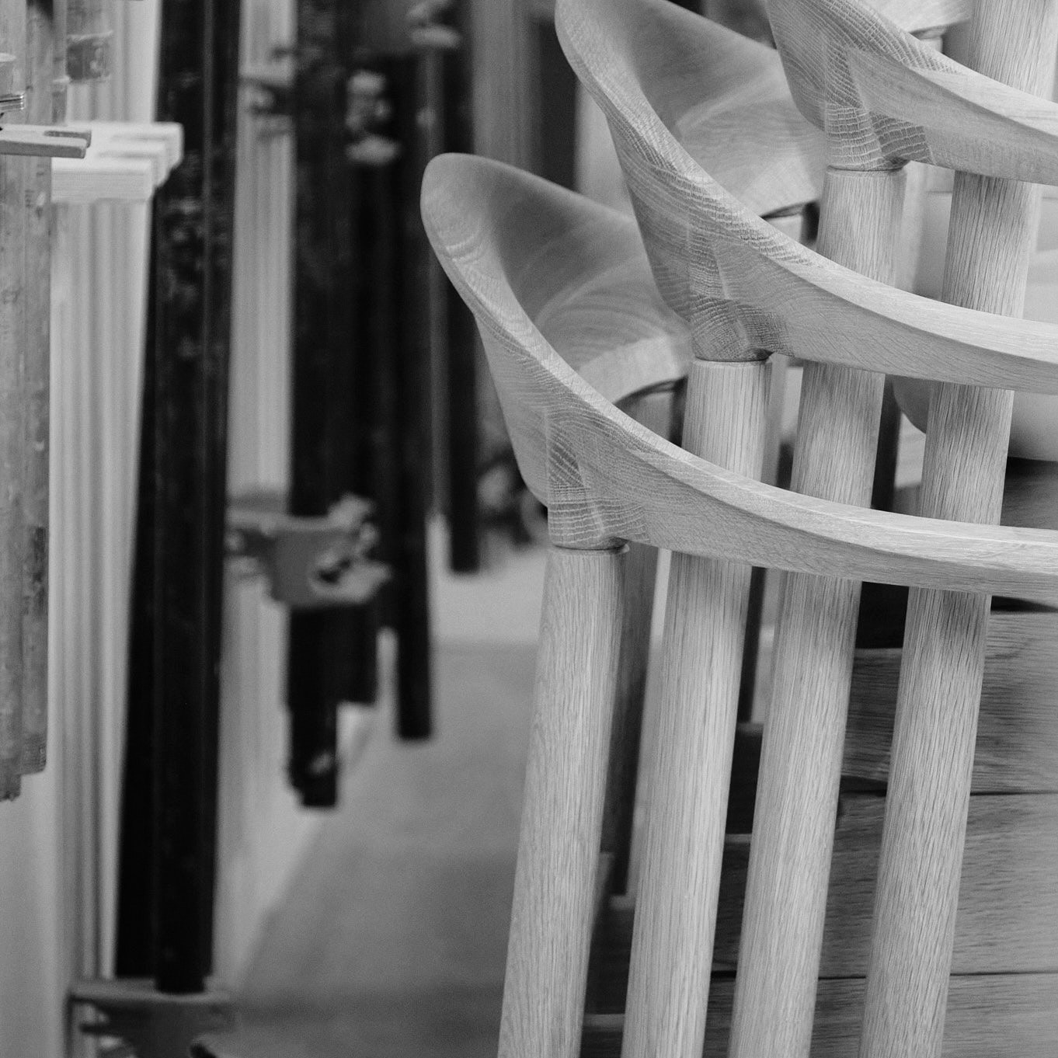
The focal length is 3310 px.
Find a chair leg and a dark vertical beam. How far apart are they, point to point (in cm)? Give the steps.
Chair leg: pixel (631, 672), depth ≈ 199.6 cm
Dark vertical beam: pixel (222, 157), depth ≈ 221.5 cm
Gap across the image ≈ 42.4 cm
Depth gap = 221.5 − 199.6 = 21.9 cm
Straight-line distance = √(gap across the image² + depth gap²) = √(42.4² + 21.9²) = 47.7 cm
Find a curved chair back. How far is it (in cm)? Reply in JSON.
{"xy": [790, 276], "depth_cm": 165.1}
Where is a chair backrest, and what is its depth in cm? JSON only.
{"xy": [675, 484], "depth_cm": 166.8}
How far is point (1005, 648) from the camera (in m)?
1.822
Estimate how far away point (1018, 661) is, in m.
1.825
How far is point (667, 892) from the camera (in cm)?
171.0
